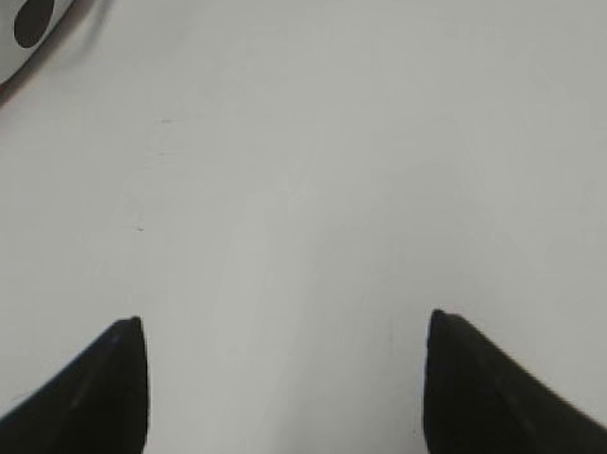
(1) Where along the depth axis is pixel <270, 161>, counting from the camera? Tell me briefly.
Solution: The z-distance from the camera to pixel <270, 161> is 44.6 centimetres.
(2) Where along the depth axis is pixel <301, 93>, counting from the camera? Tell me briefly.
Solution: The z-distance from the camera to pixel <301, 93> is 48.5 centimetres.
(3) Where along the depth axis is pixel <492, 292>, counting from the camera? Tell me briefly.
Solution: The z-distance from the camera to pixel <492, 292> is 38.1 centimetres.
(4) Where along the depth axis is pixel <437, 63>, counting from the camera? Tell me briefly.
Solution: The z-distance from the camera to pixel <437, 63> is 49.9 centimetres.
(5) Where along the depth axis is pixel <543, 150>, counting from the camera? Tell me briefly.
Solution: The z-distance from the camera to pixel <543, 150> is 44.4 centimetres.
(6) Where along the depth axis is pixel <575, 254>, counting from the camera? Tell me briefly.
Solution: The z-distance from the camera to pixel <575, 254> is 39.5 centimetres.
